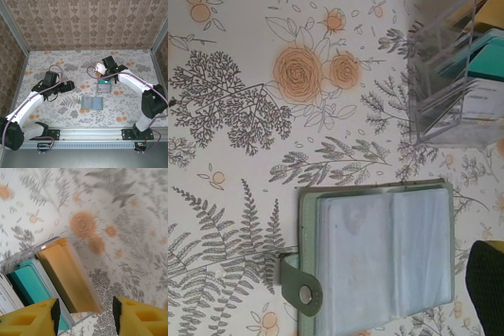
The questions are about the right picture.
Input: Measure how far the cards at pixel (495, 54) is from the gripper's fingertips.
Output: 10.4 inches.
